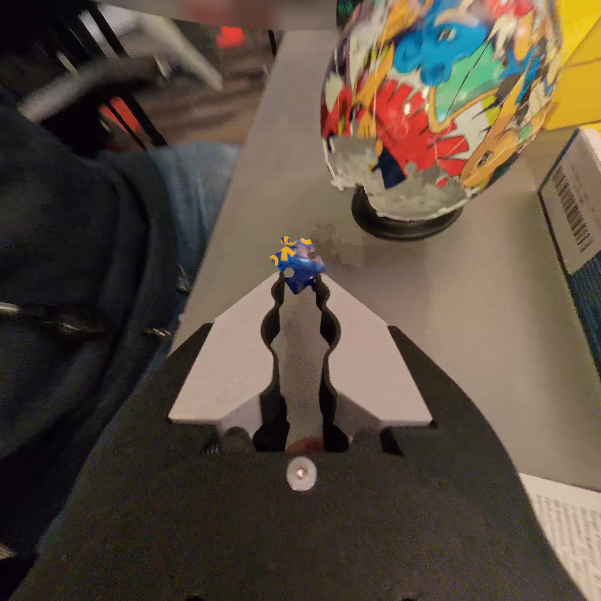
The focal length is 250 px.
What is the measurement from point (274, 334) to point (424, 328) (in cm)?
11.4

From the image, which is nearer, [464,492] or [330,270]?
[464,492]

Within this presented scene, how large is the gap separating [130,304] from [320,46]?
1.682 ft

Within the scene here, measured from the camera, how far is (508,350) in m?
0.152

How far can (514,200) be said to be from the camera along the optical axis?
0.652ft

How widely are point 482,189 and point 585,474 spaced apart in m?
0.153

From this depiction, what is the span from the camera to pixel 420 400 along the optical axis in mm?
68

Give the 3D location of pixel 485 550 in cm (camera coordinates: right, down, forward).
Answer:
(3.0, 4.0, 4.1)

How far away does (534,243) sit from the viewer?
0.587ft

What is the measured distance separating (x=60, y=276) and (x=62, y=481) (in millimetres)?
150

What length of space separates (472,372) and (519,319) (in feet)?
0.154

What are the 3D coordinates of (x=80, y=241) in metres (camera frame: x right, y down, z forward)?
(-0.167, -0.045, 0.192)

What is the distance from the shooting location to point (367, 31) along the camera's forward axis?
0.119 metres

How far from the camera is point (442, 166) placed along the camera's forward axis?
0.421 ft

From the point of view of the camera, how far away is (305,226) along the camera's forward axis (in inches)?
9.42

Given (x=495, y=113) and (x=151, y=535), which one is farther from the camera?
(x=495, y=113)

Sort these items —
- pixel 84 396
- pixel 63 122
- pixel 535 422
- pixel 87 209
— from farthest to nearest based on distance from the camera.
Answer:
1. pixel 63 122
2. pixel 87 209
3. pixel 84 396
4. pixel 535 422

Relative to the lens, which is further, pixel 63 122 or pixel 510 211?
pixel 63 122

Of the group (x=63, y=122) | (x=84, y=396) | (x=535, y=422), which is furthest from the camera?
(x=63, y=122)

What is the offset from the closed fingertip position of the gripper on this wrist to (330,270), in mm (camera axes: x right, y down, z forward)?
(24, -10, 57)

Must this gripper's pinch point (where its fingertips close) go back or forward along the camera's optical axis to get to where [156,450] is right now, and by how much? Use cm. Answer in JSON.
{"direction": "back", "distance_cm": 9.6}

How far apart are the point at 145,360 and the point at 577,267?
12.42 inches

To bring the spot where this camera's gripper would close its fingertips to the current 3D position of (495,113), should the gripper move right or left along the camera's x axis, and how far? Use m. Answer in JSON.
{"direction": "right", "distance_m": 0.087}

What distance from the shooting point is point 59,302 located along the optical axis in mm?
173

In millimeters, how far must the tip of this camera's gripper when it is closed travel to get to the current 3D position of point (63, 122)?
441

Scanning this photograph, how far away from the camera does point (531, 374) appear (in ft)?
0.470

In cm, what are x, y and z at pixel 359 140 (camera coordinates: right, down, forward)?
(3.2, -8.6, 13.6)
